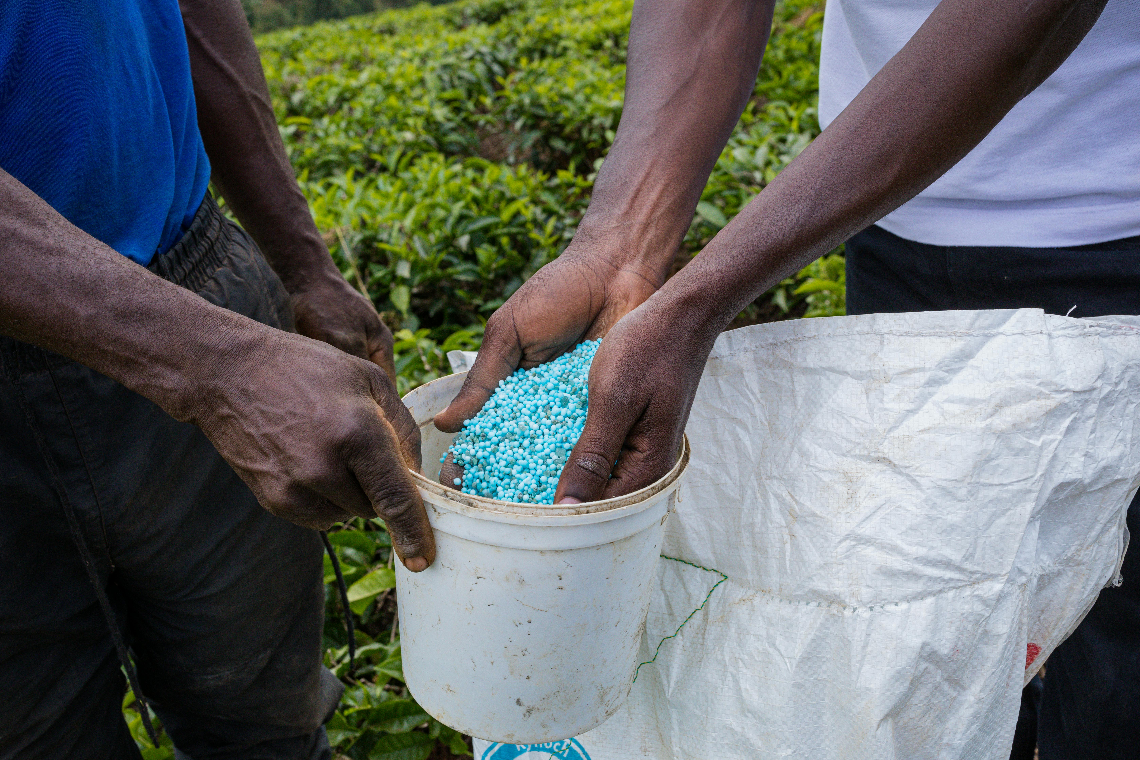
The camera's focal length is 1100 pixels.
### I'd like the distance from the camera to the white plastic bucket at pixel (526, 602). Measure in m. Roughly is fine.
0.70 m.

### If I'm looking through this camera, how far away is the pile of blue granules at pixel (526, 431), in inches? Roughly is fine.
30 in.

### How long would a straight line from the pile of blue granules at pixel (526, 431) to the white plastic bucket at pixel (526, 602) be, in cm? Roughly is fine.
13 cm.

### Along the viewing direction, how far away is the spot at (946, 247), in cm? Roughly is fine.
86 cm.

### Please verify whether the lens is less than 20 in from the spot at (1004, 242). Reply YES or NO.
NO.

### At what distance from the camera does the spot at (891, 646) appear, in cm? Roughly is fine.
73 cm.

